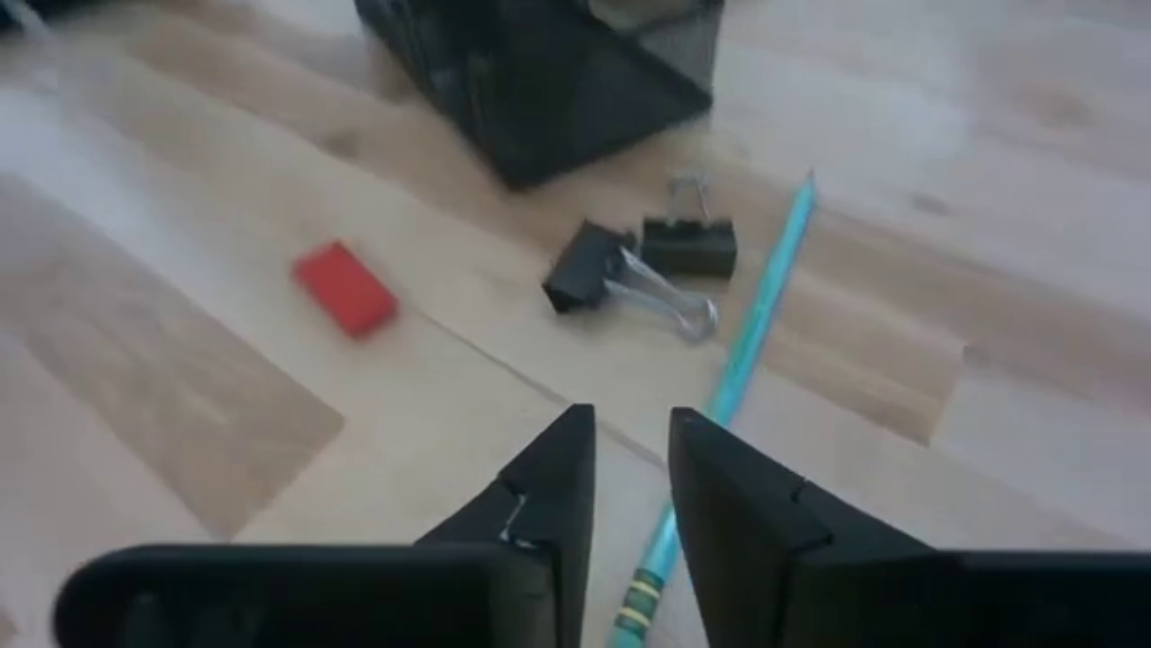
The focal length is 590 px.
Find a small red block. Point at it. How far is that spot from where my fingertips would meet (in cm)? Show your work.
Where the fingertips would meet: at (635, 426), depth ≈ 10.9 cm
Small red block: at (346, 287), depth ≈ 20.8 cm
Ahead = object depth − fingertip depth = 20.8 − 10.9 = 9.9 cm
Right of the fingertips ≈ -9.4 cm
Down from the fingertips ≈ -3.3 cm
Straight-line distance = √(ahead² + right² + down²) = √(9.9² + (-9.4)² + (-3.3)²) = 14.0 cm
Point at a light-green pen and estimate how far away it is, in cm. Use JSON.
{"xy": [768, 288], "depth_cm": 20.1}
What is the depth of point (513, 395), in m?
0.183
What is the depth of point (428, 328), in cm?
20.1
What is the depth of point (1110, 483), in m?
0.154
